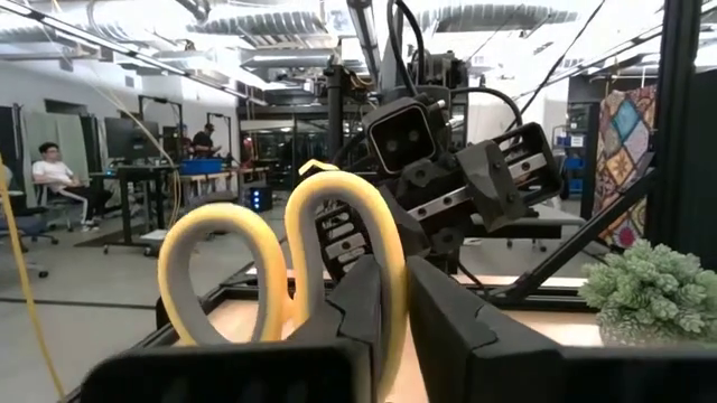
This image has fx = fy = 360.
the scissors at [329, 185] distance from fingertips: 3.2 cm.
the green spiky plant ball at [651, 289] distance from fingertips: 44.2 cm.
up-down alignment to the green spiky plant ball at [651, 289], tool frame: 17.3 cm down.
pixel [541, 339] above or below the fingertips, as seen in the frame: Below.
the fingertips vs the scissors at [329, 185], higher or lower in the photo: Lower.
